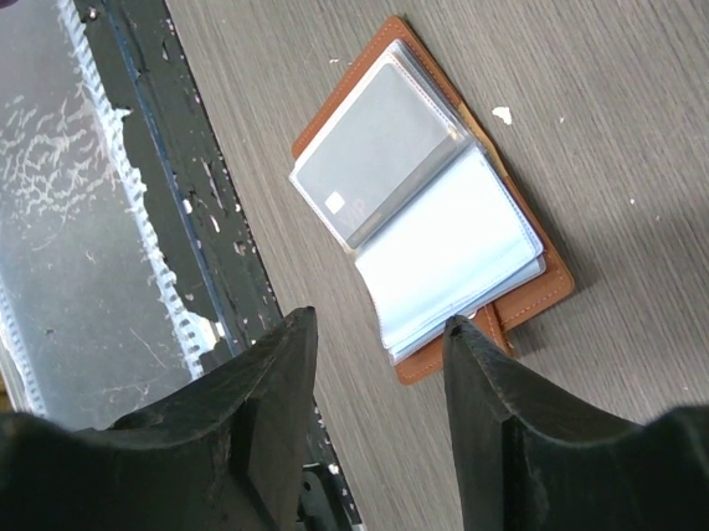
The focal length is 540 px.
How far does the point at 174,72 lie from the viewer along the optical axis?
39.0cm

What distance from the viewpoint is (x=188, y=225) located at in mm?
407

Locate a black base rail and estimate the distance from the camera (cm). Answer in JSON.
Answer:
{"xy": [179, 205], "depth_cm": 40.8}

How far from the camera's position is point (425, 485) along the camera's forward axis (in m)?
0.307

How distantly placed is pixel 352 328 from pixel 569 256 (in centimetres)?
13.8

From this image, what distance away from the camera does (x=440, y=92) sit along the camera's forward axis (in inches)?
9.74

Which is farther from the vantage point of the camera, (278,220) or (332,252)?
(278,220)

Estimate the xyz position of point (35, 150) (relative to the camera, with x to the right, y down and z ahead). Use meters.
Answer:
(-0.317, -0.115, 0.552)

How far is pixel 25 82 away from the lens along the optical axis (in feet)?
1.775

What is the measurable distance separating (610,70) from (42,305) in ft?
2.016

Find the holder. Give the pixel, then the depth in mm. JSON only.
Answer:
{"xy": [545, 293], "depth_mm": 219}

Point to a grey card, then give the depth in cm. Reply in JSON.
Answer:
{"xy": [384, 143], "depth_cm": 26.2}

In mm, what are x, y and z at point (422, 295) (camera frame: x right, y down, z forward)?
(33, 14, 255)

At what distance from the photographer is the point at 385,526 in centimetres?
33.4

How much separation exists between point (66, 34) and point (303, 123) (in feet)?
0.954

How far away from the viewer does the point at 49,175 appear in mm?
543

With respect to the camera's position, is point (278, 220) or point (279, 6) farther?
point (278, 220)

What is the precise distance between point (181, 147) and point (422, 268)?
0.229 metres

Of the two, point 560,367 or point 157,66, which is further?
point 157,66

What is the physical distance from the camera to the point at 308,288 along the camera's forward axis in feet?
1.114
